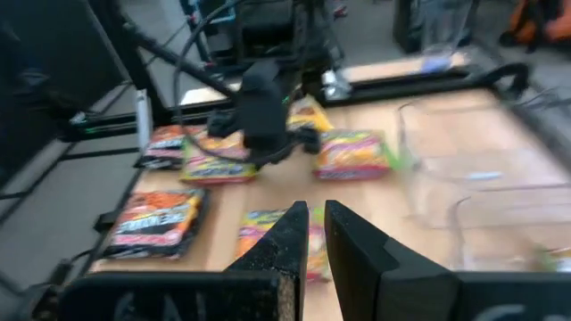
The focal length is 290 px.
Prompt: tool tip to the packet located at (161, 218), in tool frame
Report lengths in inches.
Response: To land the fingertips on the packet located at (161, 218), translate the gripper 7.8 in to the left, 6.9 in down and 11.0 in forward.

